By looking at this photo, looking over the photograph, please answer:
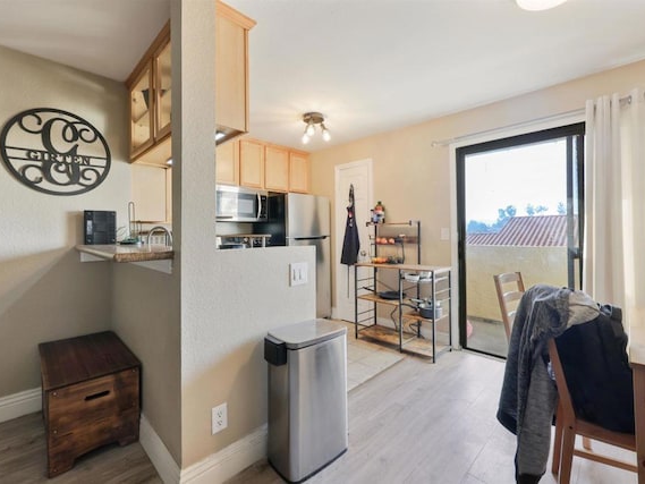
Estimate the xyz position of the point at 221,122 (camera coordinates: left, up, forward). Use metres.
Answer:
(0.55, 0.64, 1.57)

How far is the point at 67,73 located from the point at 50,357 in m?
1.91

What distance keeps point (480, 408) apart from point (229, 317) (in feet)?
6.02

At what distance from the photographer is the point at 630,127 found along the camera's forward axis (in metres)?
2.13

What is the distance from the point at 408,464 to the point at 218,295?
1.33 m

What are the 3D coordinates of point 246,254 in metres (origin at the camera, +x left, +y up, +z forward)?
(0.40, -0.06, 1.51)

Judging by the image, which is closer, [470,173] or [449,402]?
[449,402]

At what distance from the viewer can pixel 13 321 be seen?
1836 millimetres

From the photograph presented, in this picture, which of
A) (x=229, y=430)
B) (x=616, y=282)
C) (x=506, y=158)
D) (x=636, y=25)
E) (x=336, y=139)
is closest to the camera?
(x=229, y=430)

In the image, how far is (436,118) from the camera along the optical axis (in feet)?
10.5

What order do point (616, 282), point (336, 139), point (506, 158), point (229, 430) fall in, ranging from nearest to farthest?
point (229, 430), point (616, 282), point (506, 158), point (336, 139)

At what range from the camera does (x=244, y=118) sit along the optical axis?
165 cm

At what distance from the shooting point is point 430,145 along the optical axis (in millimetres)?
3255

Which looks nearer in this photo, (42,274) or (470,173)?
(42,274)

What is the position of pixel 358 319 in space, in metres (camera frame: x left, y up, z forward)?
(-0.47, -1.02, 3.93)

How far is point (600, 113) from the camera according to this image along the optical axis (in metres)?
2.22

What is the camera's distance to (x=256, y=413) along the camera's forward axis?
5.16ft

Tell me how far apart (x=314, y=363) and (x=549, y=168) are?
8.62ft

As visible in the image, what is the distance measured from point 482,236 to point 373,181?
54.9 inches

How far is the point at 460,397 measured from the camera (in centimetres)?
222

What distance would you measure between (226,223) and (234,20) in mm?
2471

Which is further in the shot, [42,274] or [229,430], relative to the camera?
[42,274]

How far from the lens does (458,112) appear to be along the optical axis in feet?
9.96
